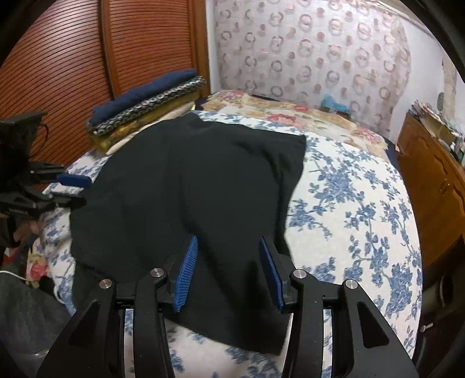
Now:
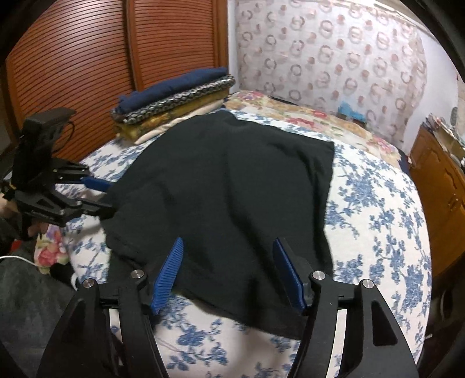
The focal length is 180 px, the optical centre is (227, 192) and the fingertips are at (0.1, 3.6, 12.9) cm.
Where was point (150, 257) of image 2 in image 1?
[108, 266]
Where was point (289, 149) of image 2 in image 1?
[252, 147]
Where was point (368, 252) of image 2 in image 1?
[342, 254]
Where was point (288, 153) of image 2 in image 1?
[251, 152]
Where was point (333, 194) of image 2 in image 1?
[302, 192]
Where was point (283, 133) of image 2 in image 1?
[250, 131]
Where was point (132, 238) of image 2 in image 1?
[93, 248]
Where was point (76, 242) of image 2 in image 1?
[54, 254]
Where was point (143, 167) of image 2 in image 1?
[105, 178]
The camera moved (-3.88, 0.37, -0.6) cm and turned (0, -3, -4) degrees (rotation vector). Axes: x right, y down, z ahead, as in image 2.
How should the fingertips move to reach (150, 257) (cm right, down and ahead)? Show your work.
Match in image 1: (108, 266)
Lens distortion: too large to triangulate
Estimated depth: about 13.8 cm
Right of the camera: about -6.7 cm
Down from the camera: about 5.6 cm
Offset = (right, down, depth) - fingertips = (-6.7, 5.6, 13.8) - (0.1, 3.6, 12.9) = (-6.8, 2.0, 0.9) cm
Between the fingers? no
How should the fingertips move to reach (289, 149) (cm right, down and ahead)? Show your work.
Match in image 1: (252, 147)
Lens distortion: too large to triangulate
Estimated depth: about 25.3 cm
Right of the camera: about 9.3 cm
Down from the camera: about -6.4 cm
Offset = (right, down, depth) - fingertips = (9.3, -6.4, 25.3) - (0.1, 3.6, 12.9) = (9.2, -10.0, 12.4) cm
Between the fingers? no
